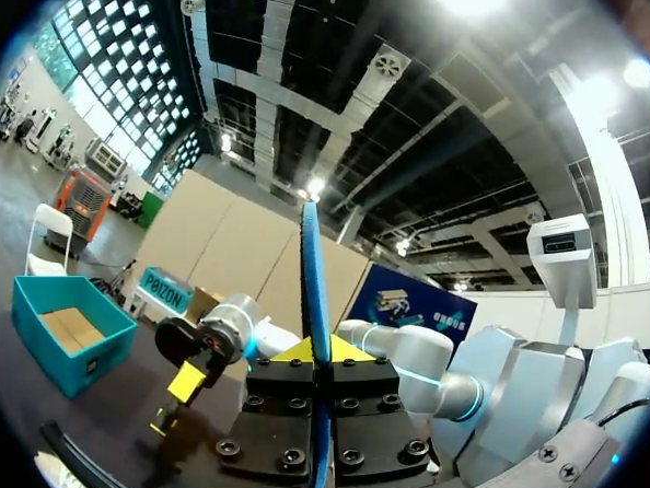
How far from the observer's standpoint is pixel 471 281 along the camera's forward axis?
24.540 ft

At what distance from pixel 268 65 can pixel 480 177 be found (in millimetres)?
5671

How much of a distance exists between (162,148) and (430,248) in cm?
1059.2

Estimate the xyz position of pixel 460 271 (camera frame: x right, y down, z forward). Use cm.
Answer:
(503.7, 102.7, 755.1)

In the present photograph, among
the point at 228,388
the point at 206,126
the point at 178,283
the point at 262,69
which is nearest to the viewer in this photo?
the point at 228,388

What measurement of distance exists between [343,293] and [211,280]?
4.318 ft

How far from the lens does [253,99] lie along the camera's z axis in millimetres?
5531

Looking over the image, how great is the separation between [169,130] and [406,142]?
8.079m

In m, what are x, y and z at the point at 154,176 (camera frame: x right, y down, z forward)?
(-6.063, -2.420, 6.365)

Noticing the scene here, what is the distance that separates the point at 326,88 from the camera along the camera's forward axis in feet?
14.594

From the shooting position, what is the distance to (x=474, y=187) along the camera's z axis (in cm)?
479.4

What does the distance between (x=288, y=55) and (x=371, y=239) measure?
6.863m

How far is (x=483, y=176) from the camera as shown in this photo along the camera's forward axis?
439.7 centimetres

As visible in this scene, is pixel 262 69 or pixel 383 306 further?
pixel 262 69

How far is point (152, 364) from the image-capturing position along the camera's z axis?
0.571 metres

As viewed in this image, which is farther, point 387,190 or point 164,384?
point 387,190

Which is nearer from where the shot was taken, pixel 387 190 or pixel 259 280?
pixel 259 280

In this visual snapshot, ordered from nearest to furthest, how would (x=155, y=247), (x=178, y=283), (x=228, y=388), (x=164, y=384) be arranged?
(x=164, y=384) → (x=228, y=388) → (x=178, y=283) → (x=155, y=247)

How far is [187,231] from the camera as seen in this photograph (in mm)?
2164

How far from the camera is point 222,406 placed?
0.614 m

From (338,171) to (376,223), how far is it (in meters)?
2.476

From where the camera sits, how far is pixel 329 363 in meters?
0.090

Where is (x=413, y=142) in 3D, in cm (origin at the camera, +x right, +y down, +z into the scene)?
(204.1, -236.3, 474.9)
